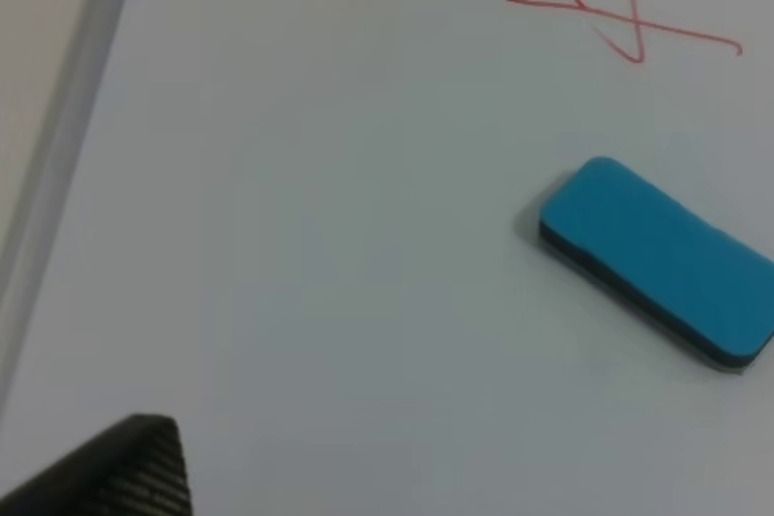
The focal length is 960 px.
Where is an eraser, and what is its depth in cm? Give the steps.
Location: (669, 261)
Endpoints: (636, 303), (696, 216)
Span in pixels = √((696 - 636)² + (303 - 216)²) = 106 px
Actual span ≈ 4.6 cm
Distance = focal length · actual span / span in pixels = 960 · 4.6 / 106 = 41.7 cm
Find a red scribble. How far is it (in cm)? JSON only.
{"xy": [618, 16], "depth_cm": 47.4}
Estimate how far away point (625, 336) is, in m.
0.405
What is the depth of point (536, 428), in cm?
38.7
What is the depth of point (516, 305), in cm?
41.0
